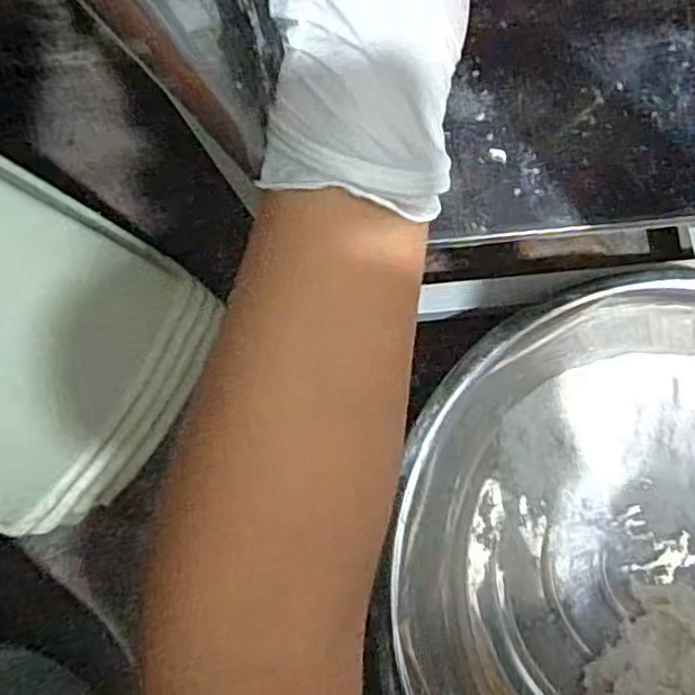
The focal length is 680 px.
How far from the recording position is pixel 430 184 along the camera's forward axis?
0.680 ft

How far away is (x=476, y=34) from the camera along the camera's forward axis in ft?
1.170

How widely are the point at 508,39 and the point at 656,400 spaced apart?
381mm

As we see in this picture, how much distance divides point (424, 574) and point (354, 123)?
16.14 inches

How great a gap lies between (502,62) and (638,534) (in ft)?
1.477

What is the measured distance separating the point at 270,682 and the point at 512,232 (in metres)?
0.230

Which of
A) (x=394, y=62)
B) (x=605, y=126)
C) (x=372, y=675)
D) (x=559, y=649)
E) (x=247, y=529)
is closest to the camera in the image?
(x=394, y=62)

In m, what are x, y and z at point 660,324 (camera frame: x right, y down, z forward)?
(0.306, -0.022, 0.614)

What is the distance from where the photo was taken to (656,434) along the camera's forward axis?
0.600 metres

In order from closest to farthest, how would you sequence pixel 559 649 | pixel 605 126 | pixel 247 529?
pixel 247 529, pixel 605 126, pixel 559 649

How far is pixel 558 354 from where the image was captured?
0.605 m

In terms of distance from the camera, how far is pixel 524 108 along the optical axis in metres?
0.350

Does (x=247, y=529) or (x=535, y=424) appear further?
(x=535, y=424)

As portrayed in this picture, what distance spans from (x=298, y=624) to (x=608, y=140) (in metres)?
0.276

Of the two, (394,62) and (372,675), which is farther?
(372,675)

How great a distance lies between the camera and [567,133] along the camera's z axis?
34.6 cm

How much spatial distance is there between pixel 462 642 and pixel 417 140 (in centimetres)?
45.9

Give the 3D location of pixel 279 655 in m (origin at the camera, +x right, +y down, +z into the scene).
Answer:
(-0.018, 0.097, 0.234)

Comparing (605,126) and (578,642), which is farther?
(578,642)

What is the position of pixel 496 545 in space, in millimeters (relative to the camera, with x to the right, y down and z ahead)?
(138, 175, 608)

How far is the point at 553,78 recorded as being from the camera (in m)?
0.349

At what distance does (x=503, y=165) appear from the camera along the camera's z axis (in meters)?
0.350

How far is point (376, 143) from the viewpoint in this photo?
0.199m
